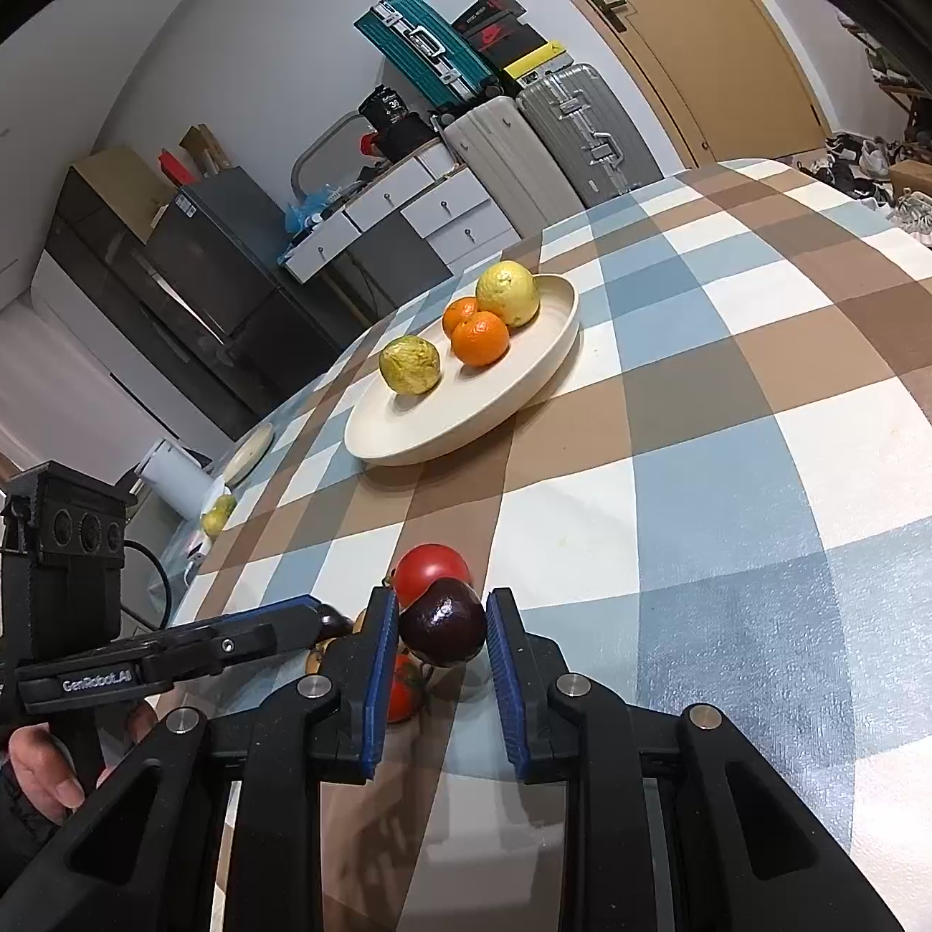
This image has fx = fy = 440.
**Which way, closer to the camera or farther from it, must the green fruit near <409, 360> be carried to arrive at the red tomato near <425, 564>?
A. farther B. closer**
B

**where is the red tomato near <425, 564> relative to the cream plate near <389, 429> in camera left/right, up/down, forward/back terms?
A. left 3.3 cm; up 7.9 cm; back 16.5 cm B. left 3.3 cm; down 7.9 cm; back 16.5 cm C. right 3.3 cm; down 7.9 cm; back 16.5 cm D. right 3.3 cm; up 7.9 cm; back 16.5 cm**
C

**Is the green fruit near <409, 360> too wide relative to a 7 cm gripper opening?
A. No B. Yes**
A

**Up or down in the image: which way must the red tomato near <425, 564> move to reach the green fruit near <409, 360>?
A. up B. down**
A

